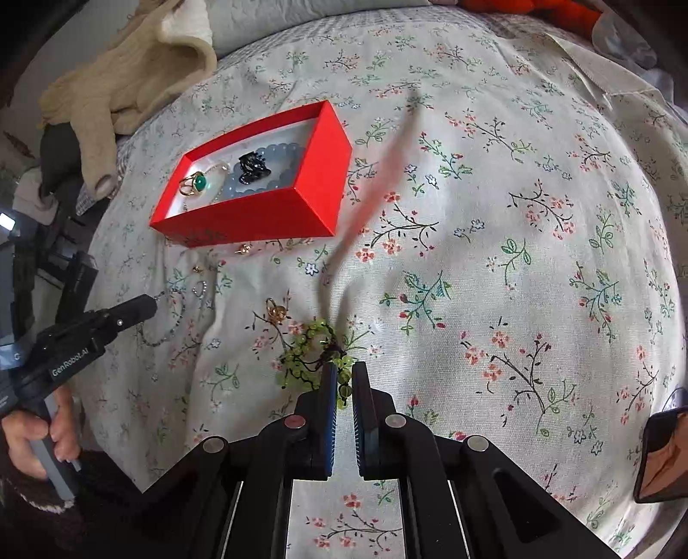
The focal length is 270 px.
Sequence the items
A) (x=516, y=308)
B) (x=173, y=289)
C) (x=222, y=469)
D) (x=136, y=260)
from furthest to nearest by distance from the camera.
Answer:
(x=136, y=260)
(x=173, y=289)
(x=516, y=308)
(x=222, y=469)

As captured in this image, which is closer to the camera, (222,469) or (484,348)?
(222,469)

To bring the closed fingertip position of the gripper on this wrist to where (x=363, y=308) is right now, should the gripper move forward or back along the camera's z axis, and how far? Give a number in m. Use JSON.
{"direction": "forward", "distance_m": 0.034}

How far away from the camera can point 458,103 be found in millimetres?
184

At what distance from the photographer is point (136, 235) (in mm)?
298

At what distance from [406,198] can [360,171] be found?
5.8cm

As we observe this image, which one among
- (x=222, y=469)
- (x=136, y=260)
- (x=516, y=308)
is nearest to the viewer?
(x=222, y=469)

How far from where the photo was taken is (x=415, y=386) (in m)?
0.142

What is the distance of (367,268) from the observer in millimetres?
169

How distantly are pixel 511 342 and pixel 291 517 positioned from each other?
0.585ft

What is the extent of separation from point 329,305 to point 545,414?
15.1cm

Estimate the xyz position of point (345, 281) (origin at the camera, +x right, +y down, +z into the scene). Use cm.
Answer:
(0.0, -1.4, 16.9)

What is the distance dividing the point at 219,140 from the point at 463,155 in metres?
0.220

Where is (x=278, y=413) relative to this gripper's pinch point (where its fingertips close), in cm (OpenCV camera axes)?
(-4.2, 3.2, 2.2)

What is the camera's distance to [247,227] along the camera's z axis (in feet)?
0.607

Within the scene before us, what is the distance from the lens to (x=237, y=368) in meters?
0.171

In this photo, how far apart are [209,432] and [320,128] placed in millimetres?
226

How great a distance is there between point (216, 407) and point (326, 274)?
12.4 centimetres

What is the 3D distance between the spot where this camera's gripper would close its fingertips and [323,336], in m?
0.041

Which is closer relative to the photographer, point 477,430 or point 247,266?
point 477,430

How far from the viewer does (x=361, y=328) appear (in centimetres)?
15.9

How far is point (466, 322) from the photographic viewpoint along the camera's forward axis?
0.471ft

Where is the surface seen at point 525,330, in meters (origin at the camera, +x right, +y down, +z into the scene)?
(0.106, 0.016, 0.130)

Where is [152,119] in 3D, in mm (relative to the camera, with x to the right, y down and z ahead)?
(-502, -479, 427)

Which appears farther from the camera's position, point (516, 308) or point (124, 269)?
point (124, 269)

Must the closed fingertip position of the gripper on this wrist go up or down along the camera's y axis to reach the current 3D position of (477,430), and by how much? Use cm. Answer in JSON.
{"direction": "down", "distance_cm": 3.3}

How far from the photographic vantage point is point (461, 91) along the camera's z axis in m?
0.187
